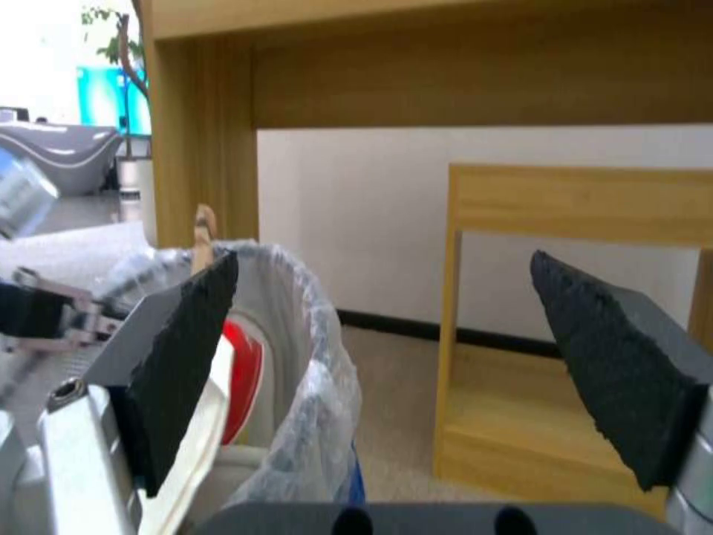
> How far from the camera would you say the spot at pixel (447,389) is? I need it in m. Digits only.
0.748
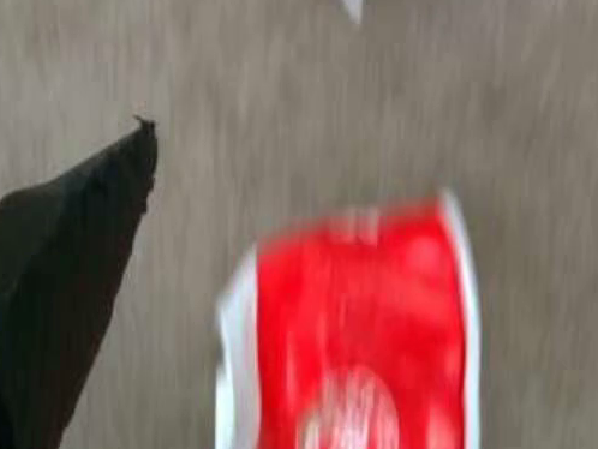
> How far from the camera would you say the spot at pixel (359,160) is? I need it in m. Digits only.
0.292
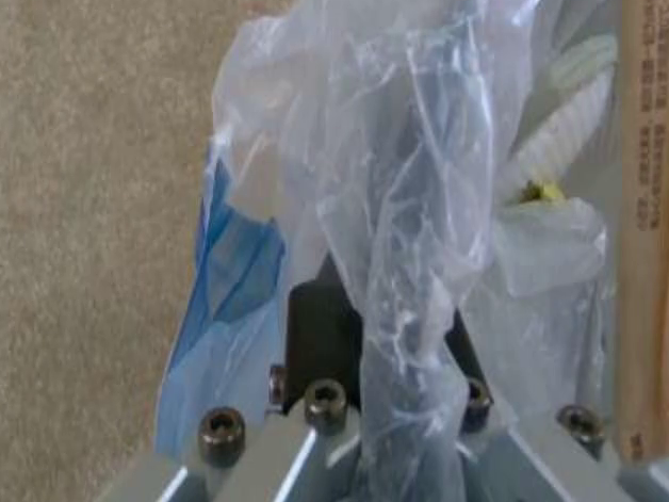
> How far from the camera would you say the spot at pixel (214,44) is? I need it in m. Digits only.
0.524
